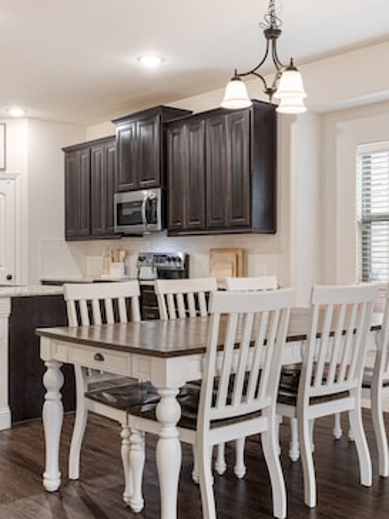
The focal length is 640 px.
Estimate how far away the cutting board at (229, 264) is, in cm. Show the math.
Edges: (209, 264), (244, 264)
Actual size ≈ 32.0 cm
Apparent size = 244 − 209 = 35 px
Distance from the camera = focal length × actual size / apparent size = 640 × 32.0 / 35 = 585.1 cm
